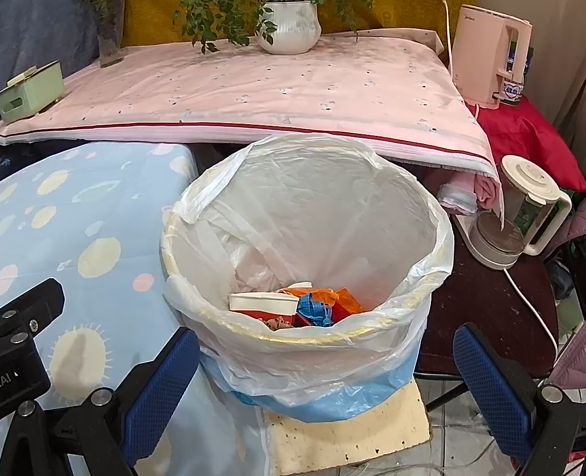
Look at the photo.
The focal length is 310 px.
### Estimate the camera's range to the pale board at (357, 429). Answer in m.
0.35 metres

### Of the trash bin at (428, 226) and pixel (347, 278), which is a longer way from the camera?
Pixel (347, 278)

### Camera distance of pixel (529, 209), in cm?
47 centimetres

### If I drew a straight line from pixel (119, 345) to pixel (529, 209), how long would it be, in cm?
65 centimetres

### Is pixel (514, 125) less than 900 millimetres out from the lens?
Yes

